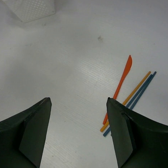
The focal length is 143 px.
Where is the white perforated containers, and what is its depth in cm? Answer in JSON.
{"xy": [33, 6], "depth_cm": 42.0}
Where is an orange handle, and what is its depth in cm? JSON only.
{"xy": [136, 89], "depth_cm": 34.0}
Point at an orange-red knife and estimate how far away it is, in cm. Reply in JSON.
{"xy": [122, 78], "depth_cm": 35.4}
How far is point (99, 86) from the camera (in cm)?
36.5
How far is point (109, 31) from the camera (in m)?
0.399
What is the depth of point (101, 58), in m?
0.384
